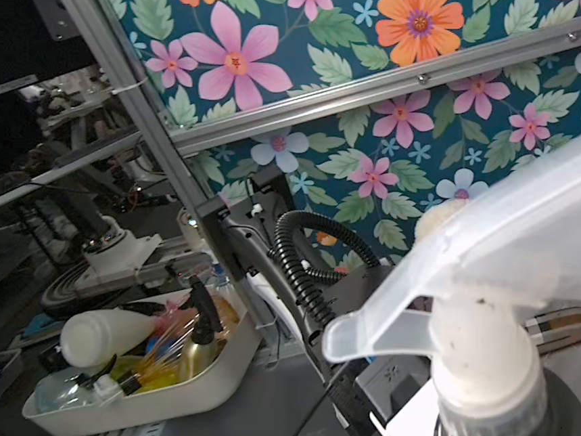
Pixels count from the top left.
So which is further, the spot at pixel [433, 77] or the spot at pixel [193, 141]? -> the spot at pixel [193, 141]
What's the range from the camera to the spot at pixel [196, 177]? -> 78.5 centimetres
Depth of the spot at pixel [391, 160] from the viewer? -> 69.6 centimetres
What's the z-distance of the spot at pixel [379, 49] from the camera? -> 61.6 centimetres
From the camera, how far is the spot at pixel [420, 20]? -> 58.5 centimetres
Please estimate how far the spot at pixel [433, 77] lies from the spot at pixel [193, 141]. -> 35.8 centimetres
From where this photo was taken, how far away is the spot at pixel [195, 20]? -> 66.7 centimetres
